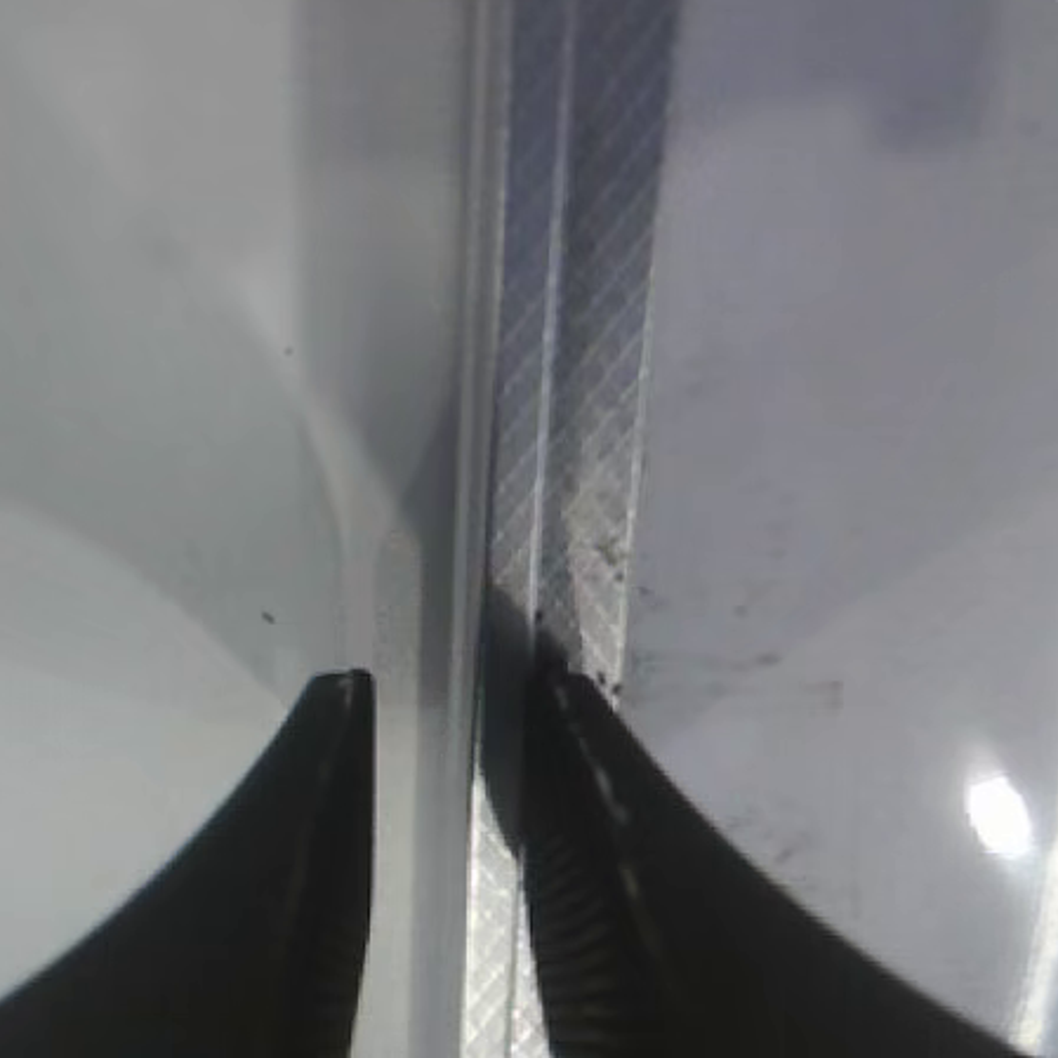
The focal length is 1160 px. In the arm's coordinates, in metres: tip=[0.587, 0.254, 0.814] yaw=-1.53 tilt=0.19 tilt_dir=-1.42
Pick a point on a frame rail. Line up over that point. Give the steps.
Frame rail: at (583, 399)
Spot straight below the gripper: (442, 757)
Gap right in the picture ~ 0.013 m
Gap up in the picture ~ 0.042 m
Picture right, in the arm's axes = (cos(yaw), sin(yaw)) = (cos(-1.53), sin(-1.53)) = (0.041, -0.999)
Picture up, in the arm's axes = (-sin(yaw), cos(yaw)) = (0.999, 0.041)
Move = gap right * picture right + gap up * picture up = 0.013 * (0.041, -0.999) + 0.042 * (0.999, 0.041) = (0.042, -0.011) m
Target = tip + move = (0.587, 0.254) + (0.042, -0.011) = (0.629, 0.243) m
Length of the move = sqrt(0.042**2 + (-0.011)**2) = 0.043 m
Lined up to begin with (within 0.02 m)? 0.043 >= 0.02, so no
